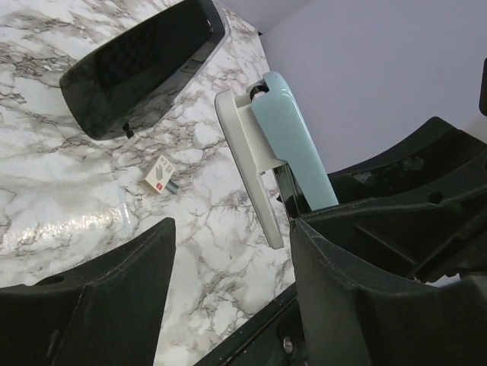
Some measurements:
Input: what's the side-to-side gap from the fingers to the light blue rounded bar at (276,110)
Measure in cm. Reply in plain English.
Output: To line the gripper up with the light blue rounded bar at (276,110), it needs to move 2.1 cm to the right.
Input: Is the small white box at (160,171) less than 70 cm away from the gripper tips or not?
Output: Yes
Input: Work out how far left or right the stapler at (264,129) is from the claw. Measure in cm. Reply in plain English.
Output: The side-to-side move that centers the gripper on the stapler at (264,129) is 1.6 cm to the right.
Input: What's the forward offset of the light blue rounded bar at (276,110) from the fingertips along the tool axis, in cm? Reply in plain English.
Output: Looking down the gripper's axis, the fingertips are behind the light blue rounded bar at (276,110) by 3.6 cm.
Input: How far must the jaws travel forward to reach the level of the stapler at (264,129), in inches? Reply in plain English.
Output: The fingertips would draw level with the stapler at (264,129) after a forward move of 1.3 in.
